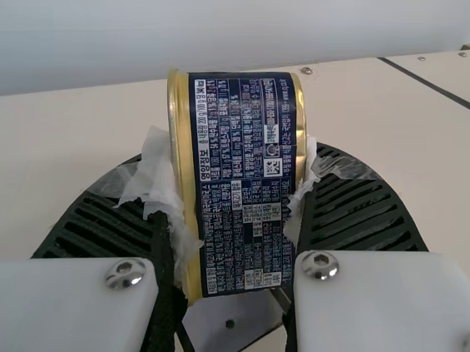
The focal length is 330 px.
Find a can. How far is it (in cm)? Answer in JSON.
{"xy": [239, 135], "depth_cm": 10.5}
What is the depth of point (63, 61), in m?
0.291
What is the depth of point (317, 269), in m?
0.067
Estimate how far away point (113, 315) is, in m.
0.059
